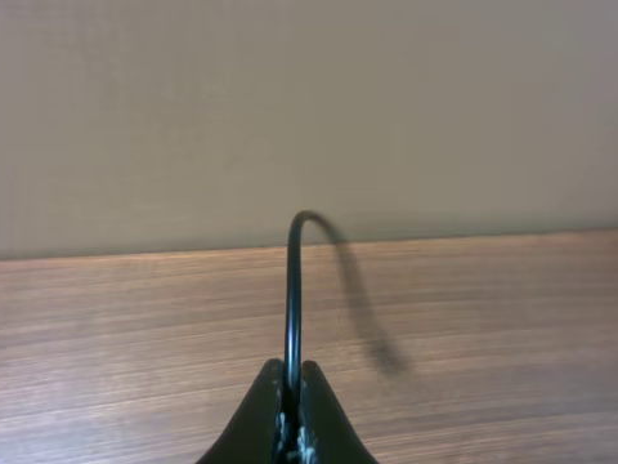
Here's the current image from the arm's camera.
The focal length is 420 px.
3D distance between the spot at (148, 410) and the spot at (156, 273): 159 mm
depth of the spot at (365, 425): 381 mm
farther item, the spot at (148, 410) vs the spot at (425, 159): the spot at (425, 159)
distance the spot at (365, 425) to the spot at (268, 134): 293 mm
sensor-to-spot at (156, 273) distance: 481 mm
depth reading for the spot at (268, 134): 421 mm
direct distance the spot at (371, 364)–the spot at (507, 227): 298 mm
